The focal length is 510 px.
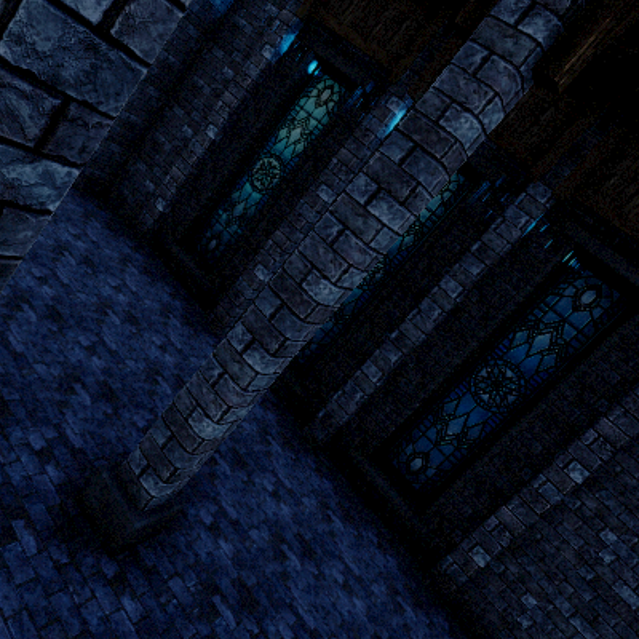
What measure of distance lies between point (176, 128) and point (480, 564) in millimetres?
10101

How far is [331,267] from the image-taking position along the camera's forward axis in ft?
13.5

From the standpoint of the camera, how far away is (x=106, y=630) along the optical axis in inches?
171

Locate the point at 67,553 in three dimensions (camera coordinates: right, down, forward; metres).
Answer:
(-2.28, 2.10, 4.60)

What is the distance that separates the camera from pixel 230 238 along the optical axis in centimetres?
1077

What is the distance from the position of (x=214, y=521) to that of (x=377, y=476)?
11.5 feet

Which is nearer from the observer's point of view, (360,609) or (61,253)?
(360,609)

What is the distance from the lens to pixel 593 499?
299 inches

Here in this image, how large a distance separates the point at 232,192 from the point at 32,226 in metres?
9.46

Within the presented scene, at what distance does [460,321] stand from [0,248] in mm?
7706

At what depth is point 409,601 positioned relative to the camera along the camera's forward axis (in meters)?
7.77

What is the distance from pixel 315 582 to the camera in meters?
6.64

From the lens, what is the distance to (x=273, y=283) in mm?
4321

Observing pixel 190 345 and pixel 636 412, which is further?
pixel 190 345

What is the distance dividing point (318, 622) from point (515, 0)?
6476mm

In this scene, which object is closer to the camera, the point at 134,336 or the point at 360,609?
the point at 360,609

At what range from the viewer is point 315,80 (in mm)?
10084

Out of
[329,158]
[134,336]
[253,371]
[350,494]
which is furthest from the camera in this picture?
[329,158]

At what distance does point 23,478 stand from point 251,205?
7111 mm

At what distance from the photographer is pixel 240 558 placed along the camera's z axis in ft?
19.8

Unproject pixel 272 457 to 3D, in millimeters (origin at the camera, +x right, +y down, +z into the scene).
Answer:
(-774, 2166, 8179)

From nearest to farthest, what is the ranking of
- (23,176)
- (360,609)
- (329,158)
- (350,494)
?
(23,176)
(360,609)
(350,494)
(329,158)

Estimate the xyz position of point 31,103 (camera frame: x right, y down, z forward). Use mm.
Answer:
(-829, -621, 1390)
